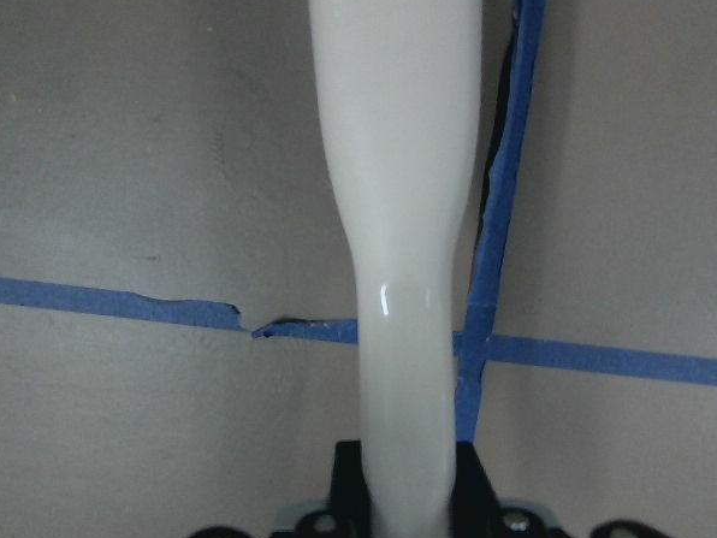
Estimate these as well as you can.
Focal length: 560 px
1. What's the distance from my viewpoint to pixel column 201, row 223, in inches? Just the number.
8
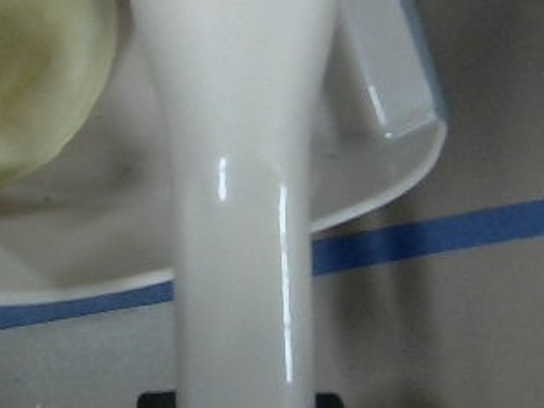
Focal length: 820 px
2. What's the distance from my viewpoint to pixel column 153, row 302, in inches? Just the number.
9
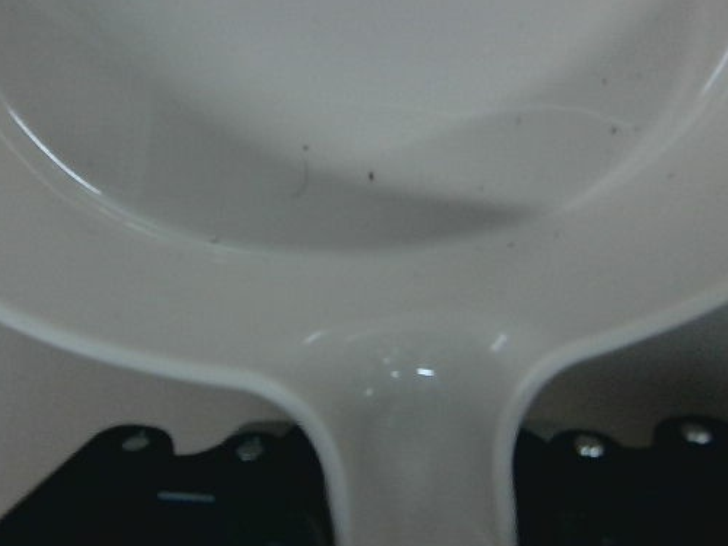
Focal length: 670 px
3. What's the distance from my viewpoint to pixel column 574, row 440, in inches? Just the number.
4
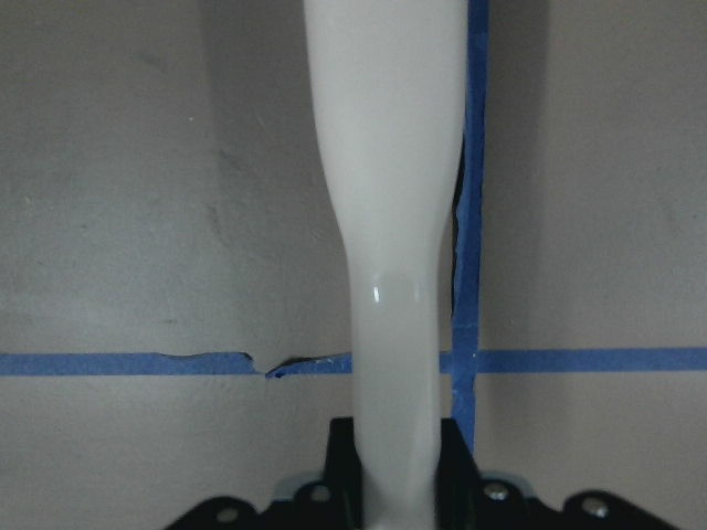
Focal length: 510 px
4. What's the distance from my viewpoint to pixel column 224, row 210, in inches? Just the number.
7
